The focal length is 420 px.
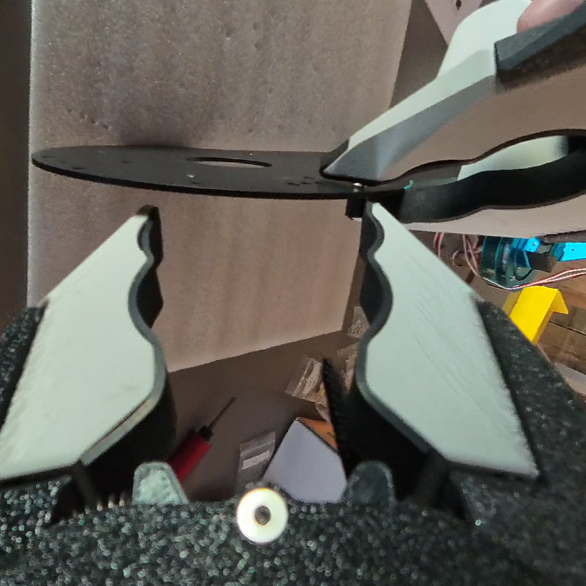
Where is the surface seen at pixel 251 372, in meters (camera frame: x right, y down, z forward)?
(-0.038, 0.065, 0.374)

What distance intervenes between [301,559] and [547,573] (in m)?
0.030

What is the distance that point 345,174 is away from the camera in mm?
144

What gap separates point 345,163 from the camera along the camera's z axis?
0.141m

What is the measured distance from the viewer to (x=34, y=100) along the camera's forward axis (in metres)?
0.189

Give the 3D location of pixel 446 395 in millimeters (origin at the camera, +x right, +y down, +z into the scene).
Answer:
(26, 16, 75)

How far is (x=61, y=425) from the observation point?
0.067m

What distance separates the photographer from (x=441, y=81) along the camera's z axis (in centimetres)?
11.4

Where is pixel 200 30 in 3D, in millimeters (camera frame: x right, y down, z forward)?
(-54, -156, 227)

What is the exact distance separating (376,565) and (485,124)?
105 mm

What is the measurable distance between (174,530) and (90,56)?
227 millimetres

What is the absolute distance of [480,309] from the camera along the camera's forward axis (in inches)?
3.62

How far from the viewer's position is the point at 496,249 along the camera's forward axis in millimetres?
485

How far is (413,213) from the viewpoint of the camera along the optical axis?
0.502 feet

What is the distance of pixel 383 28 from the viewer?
0.322 meters
